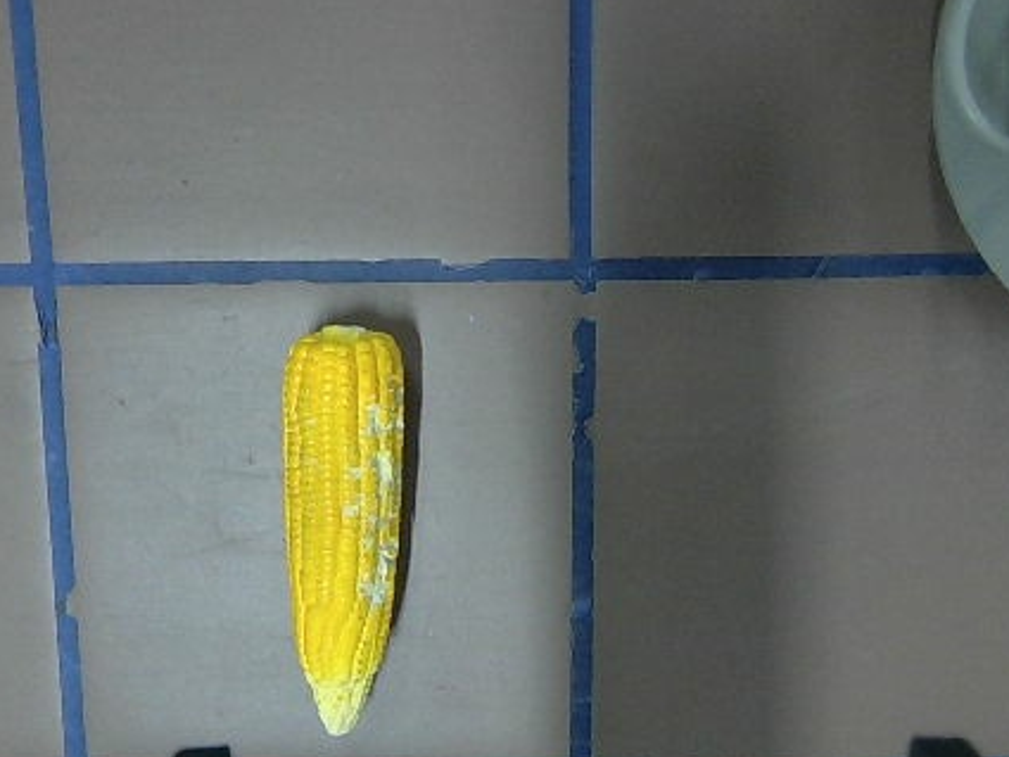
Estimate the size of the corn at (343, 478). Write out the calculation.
True size ≈ 18.4 cm
Edges: (343, 326), (343, 734)
Apparent size = 734 − 326 = 408 px
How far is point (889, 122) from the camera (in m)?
0.471
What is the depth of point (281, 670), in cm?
51.8
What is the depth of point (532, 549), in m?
0.506
